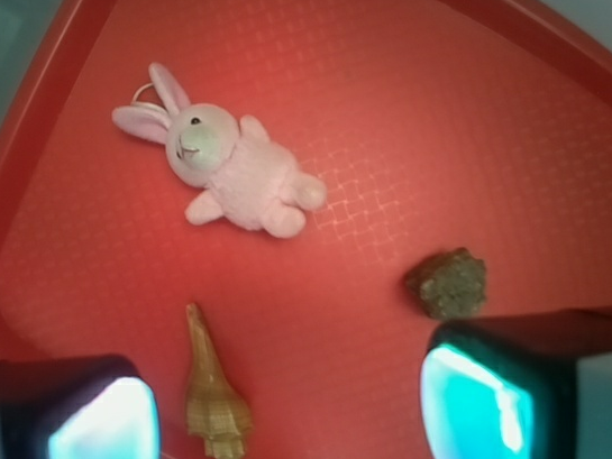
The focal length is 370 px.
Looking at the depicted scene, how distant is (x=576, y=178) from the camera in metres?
0.20

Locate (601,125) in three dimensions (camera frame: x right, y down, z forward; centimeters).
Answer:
(16.1, -5.8, 19.6)

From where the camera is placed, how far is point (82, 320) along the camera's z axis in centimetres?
18.5

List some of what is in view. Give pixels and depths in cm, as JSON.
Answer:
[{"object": "rock", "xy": [447, 282], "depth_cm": 16.3}, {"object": "bunny", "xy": [213, 163], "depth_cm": 15.5}, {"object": "seashell", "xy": [213, 396], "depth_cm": 16.8}]

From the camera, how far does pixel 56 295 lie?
18.4 centimetres

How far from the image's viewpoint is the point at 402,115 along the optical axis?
191 millimetres

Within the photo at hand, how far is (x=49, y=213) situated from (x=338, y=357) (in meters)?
0.17

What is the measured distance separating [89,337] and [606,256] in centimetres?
28.3

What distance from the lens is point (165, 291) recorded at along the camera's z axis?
18.6 centimetres

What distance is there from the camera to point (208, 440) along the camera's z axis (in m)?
0.17

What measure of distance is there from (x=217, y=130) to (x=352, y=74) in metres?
0.08

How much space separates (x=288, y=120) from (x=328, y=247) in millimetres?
67

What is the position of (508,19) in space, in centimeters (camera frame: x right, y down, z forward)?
(10.4, -10.8, 18.7)

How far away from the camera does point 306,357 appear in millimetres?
189

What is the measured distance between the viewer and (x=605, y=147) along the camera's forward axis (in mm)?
196
